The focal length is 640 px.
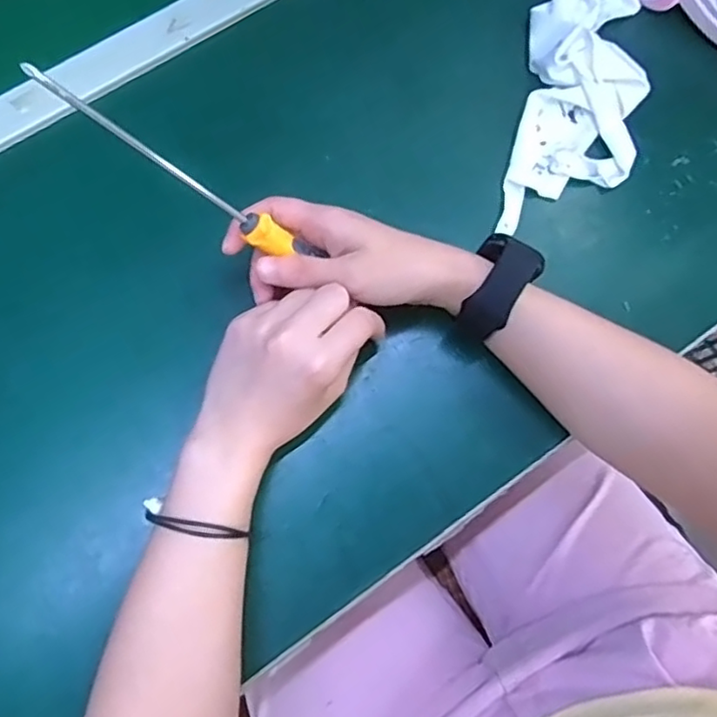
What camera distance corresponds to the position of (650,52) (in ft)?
1.593

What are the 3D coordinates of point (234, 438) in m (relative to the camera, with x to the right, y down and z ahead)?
(-0.073, 0.043, 0.375)

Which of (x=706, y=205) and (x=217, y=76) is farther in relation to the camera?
(x=217, y=76)

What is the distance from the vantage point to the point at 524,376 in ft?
1.378

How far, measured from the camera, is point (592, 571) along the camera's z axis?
21.16 inches

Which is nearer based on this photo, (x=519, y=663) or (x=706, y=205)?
(x=706, y=205)

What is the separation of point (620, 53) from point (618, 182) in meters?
0.101

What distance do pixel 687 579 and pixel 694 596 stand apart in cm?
1.2

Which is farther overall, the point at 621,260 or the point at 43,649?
the point at 621,260

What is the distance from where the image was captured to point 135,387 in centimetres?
42.9

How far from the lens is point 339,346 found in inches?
14.49

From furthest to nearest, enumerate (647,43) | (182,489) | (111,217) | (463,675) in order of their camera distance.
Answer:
(463,675)
(647,43)
(111,217)
(182,489)

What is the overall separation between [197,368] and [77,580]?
0.146 metres

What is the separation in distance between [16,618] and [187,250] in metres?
0.250

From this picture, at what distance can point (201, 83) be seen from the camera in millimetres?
521

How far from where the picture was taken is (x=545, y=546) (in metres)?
0.565

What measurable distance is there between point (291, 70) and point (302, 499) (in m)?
0.348

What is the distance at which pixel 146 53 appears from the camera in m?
0.472

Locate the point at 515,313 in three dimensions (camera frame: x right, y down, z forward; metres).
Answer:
(0.096, -0.031, 0.407)

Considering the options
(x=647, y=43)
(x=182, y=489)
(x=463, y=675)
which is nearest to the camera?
(x=182, y=489)

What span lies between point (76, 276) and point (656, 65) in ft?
1.504

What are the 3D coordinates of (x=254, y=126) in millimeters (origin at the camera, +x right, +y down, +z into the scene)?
(-91, -203, 529)

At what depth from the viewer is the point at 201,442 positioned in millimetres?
378
